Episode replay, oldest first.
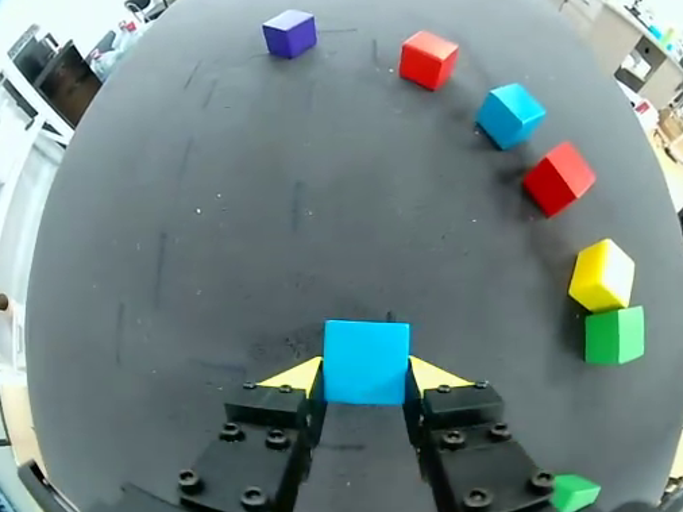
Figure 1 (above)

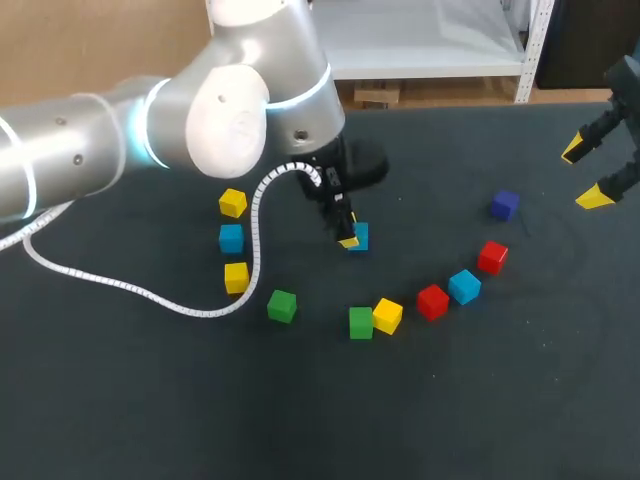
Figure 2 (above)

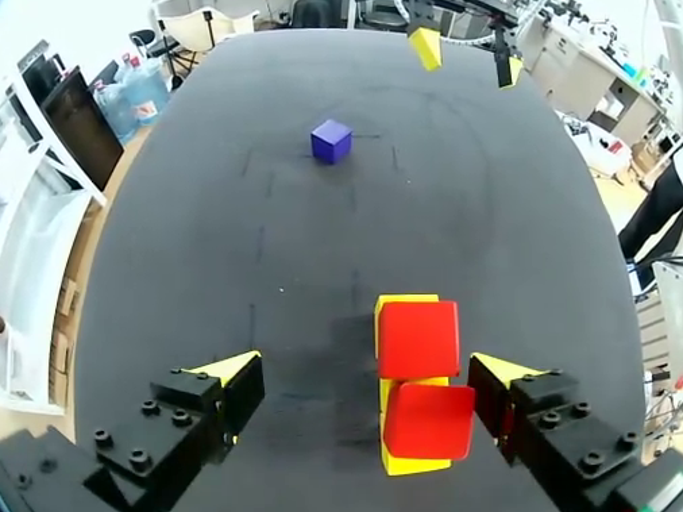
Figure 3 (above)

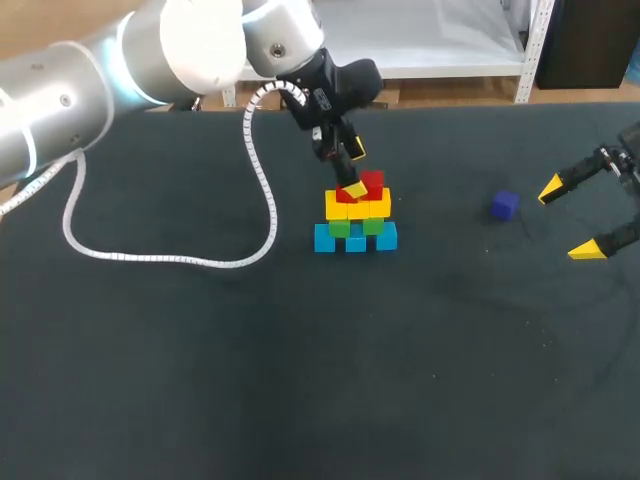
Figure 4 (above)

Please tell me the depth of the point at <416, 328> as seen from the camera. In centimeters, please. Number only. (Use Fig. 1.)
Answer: 13.0
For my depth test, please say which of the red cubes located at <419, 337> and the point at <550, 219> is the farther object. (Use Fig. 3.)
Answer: point at <550, 219>
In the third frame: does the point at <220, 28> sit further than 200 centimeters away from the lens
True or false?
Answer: false
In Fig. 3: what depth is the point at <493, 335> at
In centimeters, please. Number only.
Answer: 21.8
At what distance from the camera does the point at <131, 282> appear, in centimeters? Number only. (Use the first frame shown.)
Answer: 14.3
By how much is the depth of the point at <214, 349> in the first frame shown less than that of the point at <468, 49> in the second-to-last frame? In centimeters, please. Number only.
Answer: 32.3
